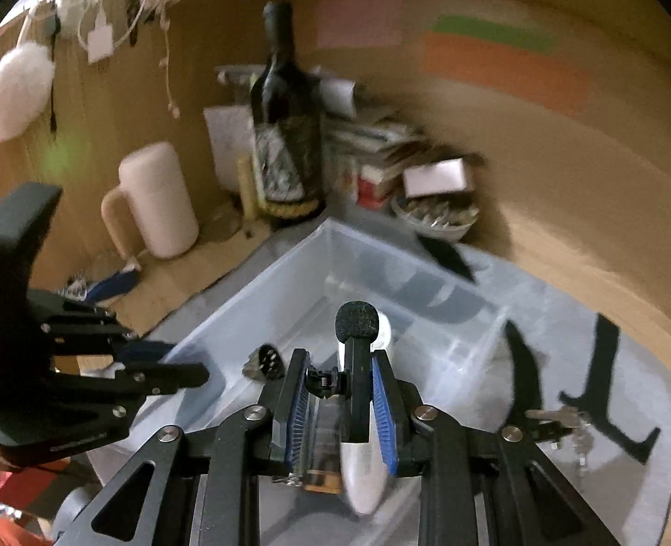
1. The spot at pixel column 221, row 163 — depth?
Depth: 40.7 cm.
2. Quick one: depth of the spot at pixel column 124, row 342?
That's 13.7 cm.
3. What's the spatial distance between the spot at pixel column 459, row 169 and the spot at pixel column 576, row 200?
My estimate is 15.9 cm.
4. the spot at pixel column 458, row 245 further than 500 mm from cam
nope
